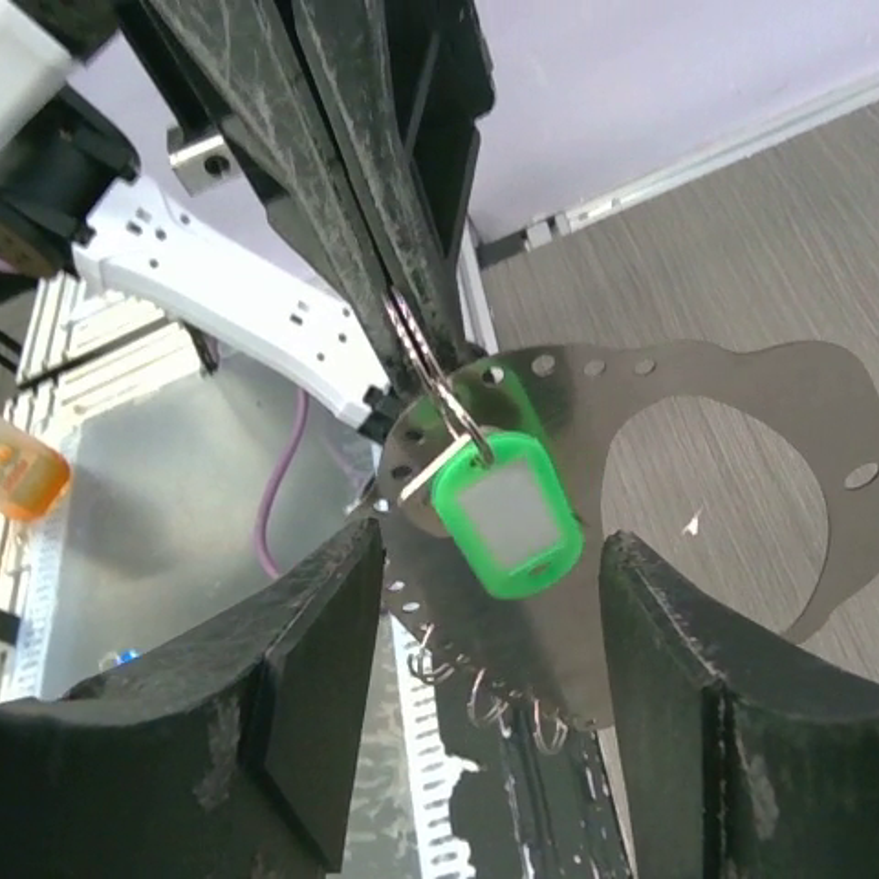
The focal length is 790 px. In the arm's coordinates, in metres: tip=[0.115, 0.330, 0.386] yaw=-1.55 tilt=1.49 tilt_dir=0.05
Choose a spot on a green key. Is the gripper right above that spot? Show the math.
Green key: pixel (504, 508)
Spot straight below the gripper: (487, 545)
Error right in the image ≈ 0.009 m
Error up in the image ≈ -0.002 m
Image right, in the arm's axes = (cos(yaw), sin(yaw)) = (cos(-1.55), sin(-1.55)) = (0.021, -1.000)
Image up, in the arm's axes = (-sin(yaw), cos(yaw)) = (1.000, 0.021)
Move = error right × image right + error up × image up = 0.009 × (0.021, -1.000) + (-0.002) × (1.000, 0.021) = (-0.002, -0.009) m
New position = tip + move = (0.115, 0.330) + (-0.002, -0.009) = (0.113, 0.321) m
Length of the move = √((-0.002)² + (-0.009)²) = 0.009 m
Lined up (within 0.02 m)? 0.009 < 0.02, so yes
